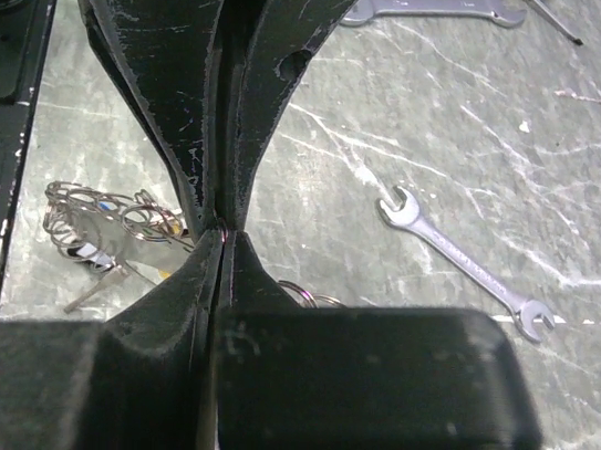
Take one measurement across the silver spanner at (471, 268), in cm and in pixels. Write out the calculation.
Actual span ~ 14.3 cm
Edges: (395, 206), (534, 320)
Apparent span = sqrt((534 - 395)**2 + (320 - 206)**2) = 180 px
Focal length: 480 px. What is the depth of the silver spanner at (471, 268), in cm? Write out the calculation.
Depth = focal length * actual span / apparent span = 480 * 14.3 / 180 = 38.1 cm
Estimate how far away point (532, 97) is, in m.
0.47
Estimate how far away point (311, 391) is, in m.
0.03
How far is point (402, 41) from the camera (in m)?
0.46
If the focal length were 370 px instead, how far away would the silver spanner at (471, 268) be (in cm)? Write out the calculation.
Depth = focal length * actual span / apparent span = 370 * 14.3 / 180 = 29.4 cm
